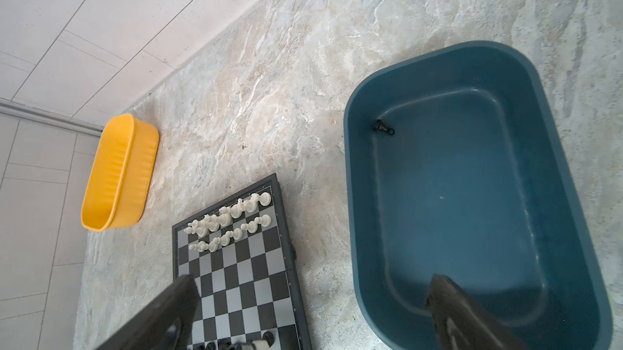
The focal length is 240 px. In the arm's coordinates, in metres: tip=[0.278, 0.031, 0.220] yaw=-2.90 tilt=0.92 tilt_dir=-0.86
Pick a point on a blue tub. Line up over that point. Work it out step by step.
Blue tub: pixel (464, 207)
Where the gripper would land: (406, 255)
Offset right in the picture ≈ 0.061 m
Offset up in the picture ≈ 0.045 m
Picture right, in the arm's axes = (cos(yaw), sin(yaw)) = (cos(-2.90), sin(-2.90)) = (-0.971, -0.239)
Picture up, in the arm's axes = (-sin(yaw), cos(yaw)) = (0.239, -0.971)
Move = offset right × picture right + offset up × picture up = 0.061 × (-0.971, -0.239) + 0.045 × (0.239, -0.971) = (-0.048, -0.058) m
New position = tip + move = (0.278, 0.031) + (-0.048, -0.058) = (0.230, -0.027) m
Length of the move = √((-0.048)² + (-0.058)²) = 0.075 m
Lined up before the move (within 0.02 m)? 0.075 ≥ 0.02, so no
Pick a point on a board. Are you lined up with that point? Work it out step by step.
Board: pixel (245, 275)
Where the gripper would land: (406, 255)
Offset right in the picture ≈ -0.219 m
Offset up in the picture ≈ -0.028 m
Picture right, in the arm's axes = (cos(yaw), sin(yaw)) = (cos(-2.90), sin(-2.90)) = (-0.971, -0.239)
Picture up, in the arm's axes = (-sin(yaw), cos(yaw)) = (0.239, -0.971)
Move = offset right × picture right + offset up × picture up = -0.219 × (-0.971, -0.239) + (-0.028) × (0.239, -0.971) = (0.206, 0.080) m
New position = tip + move = (0.278, 0.031) + (0.206, 0.080) = (0.484, 0.111) m
Length of the move = √(0.206² + 0.080²) = 0.221 m
Lined up (within 0.02 m)? 0.221 ≥ 0.02, so no
